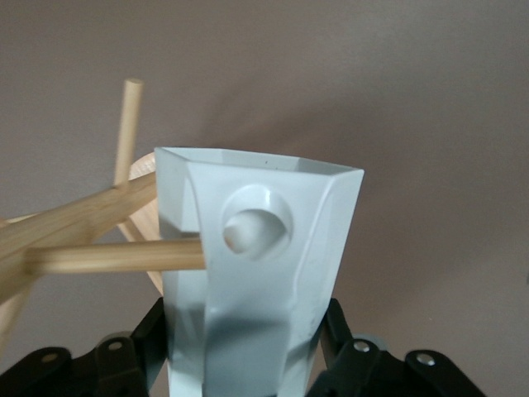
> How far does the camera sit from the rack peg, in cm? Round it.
11 centimeters or so.
